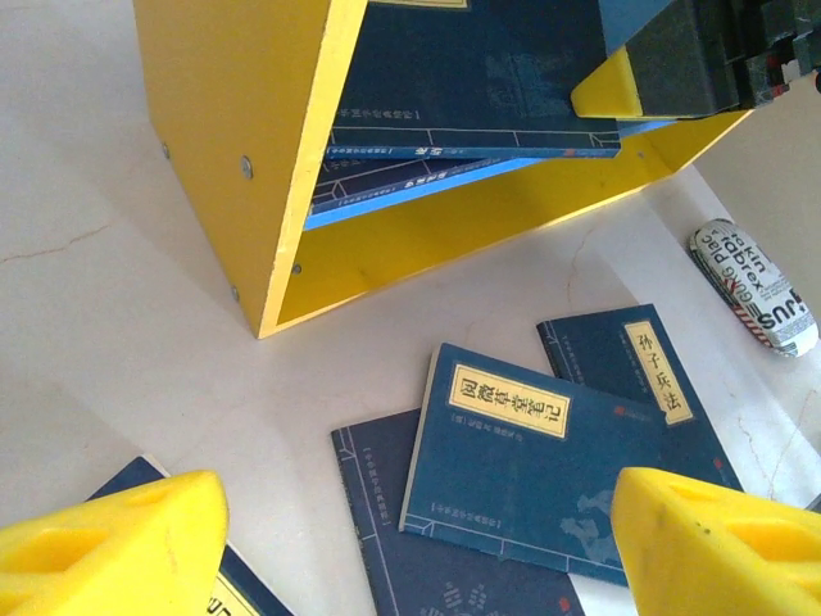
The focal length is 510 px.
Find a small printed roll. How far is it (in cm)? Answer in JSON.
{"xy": [757, 288], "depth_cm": 50.5}
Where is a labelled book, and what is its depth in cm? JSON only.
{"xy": [539, 451], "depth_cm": 35.6}
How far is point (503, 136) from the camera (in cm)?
26.3
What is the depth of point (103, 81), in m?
0.387
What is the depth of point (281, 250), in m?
0.244
